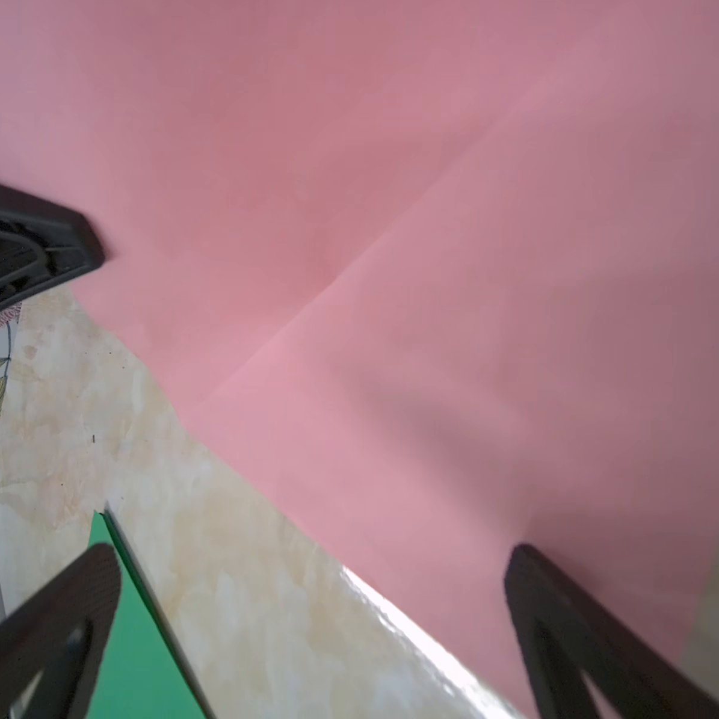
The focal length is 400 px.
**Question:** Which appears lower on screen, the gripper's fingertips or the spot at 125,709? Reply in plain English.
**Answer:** The spot at 125,709 is lower in the picture.

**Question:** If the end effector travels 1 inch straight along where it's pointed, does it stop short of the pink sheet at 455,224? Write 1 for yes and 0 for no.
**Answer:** 1

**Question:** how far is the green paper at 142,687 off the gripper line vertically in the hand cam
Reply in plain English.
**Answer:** 5.7 inches down in the wrist view.

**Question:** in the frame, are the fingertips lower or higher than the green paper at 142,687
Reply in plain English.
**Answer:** In the frame, the fingertips appear higher than the green paper at 142,687.

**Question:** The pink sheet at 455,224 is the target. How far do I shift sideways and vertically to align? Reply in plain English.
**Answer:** Approximately 1.4 inches to the right and 2.6 inches up.

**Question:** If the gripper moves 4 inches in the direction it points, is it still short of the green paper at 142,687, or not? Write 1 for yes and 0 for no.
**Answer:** 0

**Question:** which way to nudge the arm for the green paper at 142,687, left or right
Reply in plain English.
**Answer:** Left.

